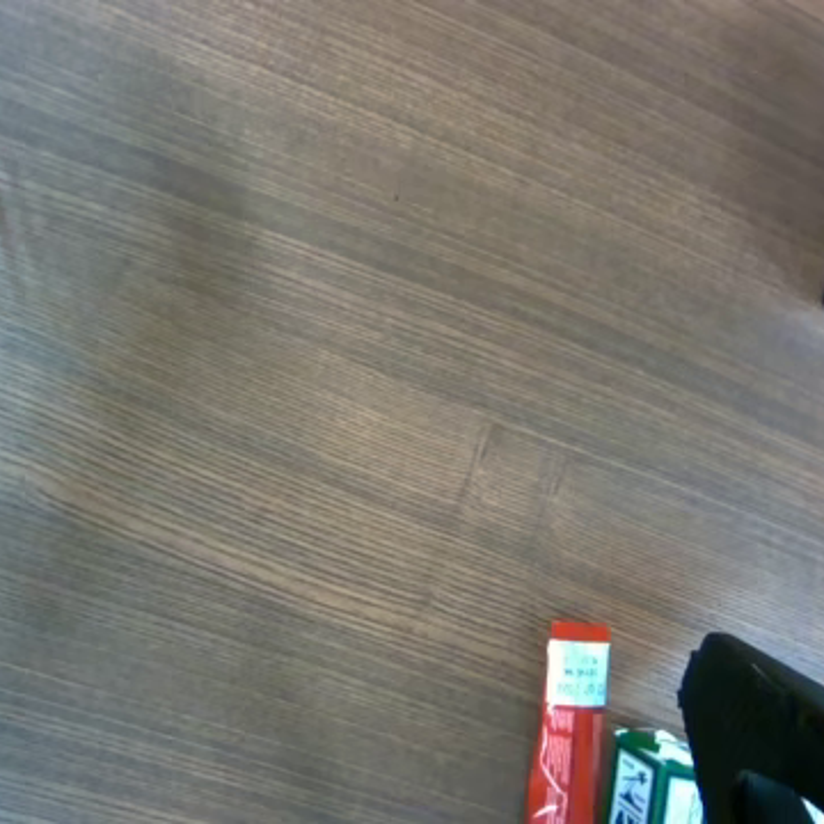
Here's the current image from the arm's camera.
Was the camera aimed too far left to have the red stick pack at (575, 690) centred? yes
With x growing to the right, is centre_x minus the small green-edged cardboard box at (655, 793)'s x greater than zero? no
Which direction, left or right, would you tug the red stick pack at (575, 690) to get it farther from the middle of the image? right
